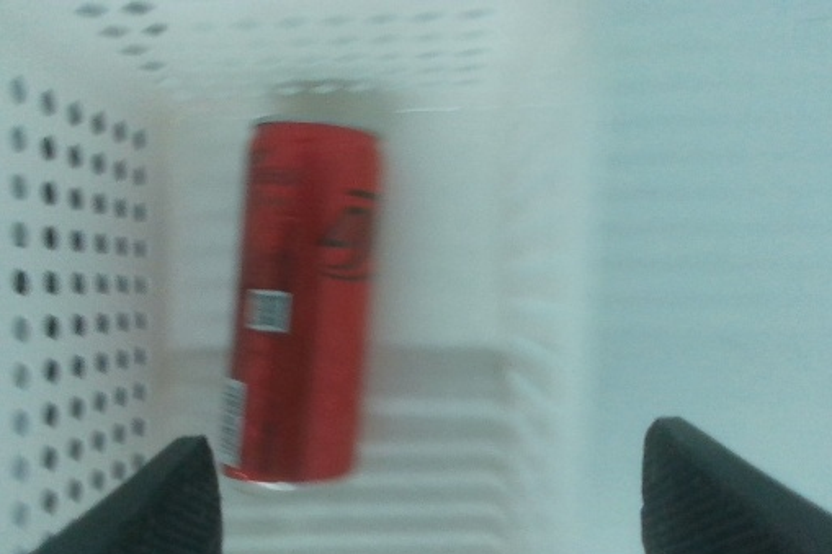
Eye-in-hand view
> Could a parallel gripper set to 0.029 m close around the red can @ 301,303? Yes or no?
no
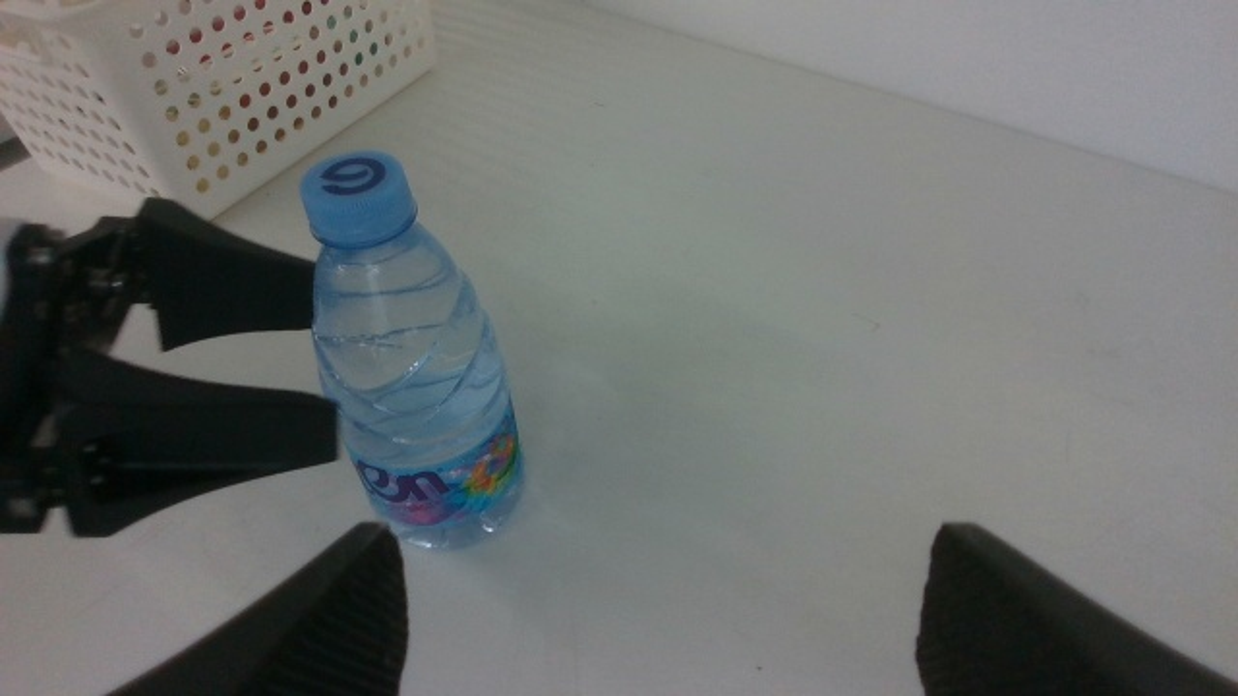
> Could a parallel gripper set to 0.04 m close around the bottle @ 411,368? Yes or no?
no
